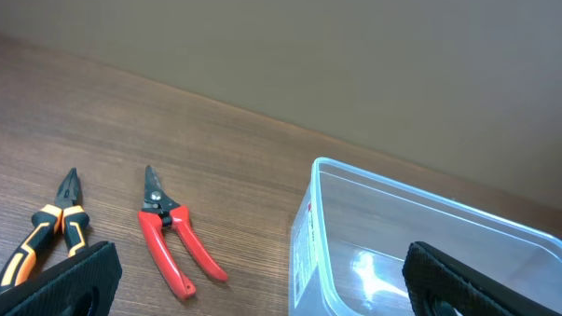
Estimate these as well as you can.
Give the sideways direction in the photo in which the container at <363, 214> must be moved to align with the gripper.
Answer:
left
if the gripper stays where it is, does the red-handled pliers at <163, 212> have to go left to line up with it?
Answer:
nope
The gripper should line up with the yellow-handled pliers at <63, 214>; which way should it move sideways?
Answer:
left
